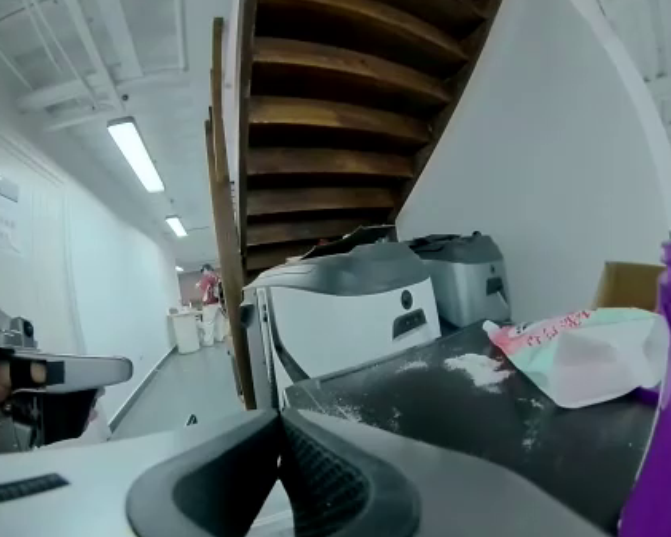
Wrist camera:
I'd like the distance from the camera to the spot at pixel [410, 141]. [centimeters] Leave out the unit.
144.8
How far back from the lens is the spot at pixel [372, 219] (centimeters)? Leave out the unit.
203.9
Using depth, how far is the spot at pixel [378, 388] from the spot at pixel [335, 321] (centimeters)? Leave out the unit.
25.9
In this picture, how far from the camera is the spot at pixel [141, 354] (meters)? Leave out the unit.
2.146
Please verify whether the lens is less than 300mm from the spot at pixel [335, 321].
No.
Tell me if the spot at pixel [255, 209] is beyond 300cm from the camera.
No.
